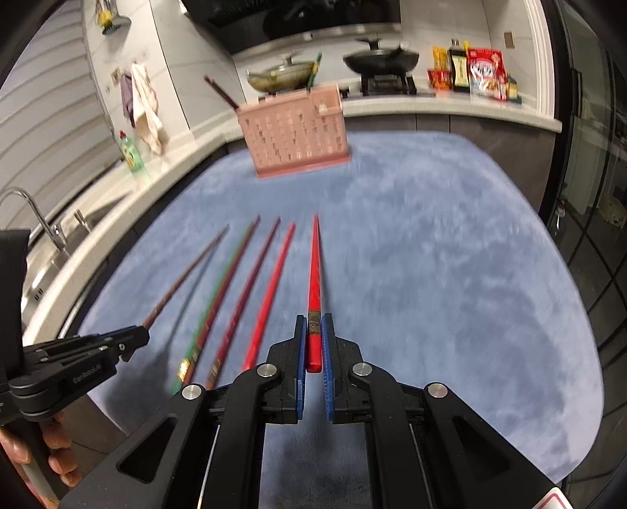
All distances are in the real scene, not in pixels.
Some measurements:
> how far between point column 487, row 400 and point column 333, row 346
~13.8cm.
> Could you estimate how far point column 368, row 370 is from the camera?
~7.3cm.
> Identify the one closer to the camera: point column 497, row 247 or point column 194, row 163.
Point column 497, row 247.
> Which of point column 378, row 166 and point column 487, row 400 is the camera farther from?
Point column 378, row 166.
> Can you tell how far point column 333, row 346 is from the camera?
~9.0cm.
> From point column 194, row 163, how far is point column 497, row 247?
~76.8cm.
